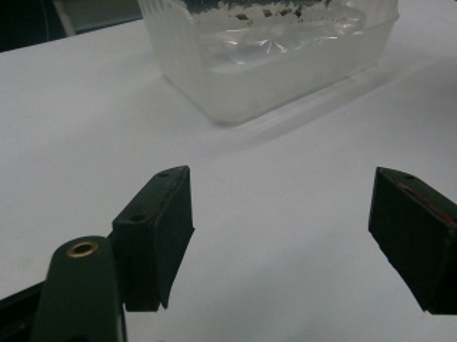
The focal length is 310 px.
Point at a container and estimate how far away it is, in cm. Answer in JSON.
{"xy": [287, 60], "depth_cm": 24.7}
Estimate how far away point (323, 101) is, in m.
0.292
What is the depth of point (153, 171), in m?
0.226
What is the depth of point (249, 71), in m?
0.230
